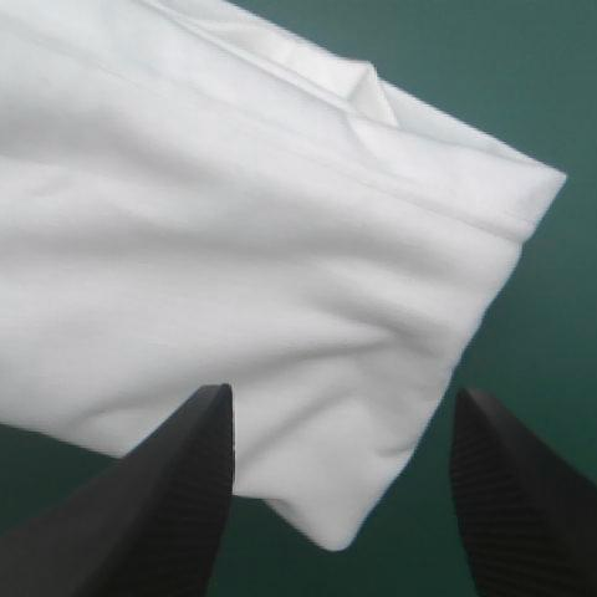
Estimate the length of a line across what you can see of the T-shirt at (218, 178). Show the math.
Real size ≈ 15.9 cm
Edge pixels: (116, 455), (275, 25)
Size in the image = √((275 − 116)² + (455 − 25)²) = 458 px
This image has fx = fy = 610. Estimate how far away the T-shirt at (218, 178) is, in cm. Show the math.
Distance = focal length × real size / size in the image = 610 × 15.9 / 458 = 21.2 cm
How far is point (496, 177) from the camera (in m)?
0.200
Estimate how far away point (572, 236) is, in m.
0.205
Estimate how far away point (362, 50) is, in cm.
20.2
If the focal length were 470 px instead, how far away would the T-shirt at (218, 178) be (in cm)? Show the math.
Distance = focal length × real size / size in the image = 470 × 15.9 / 458 = 16.3 cm
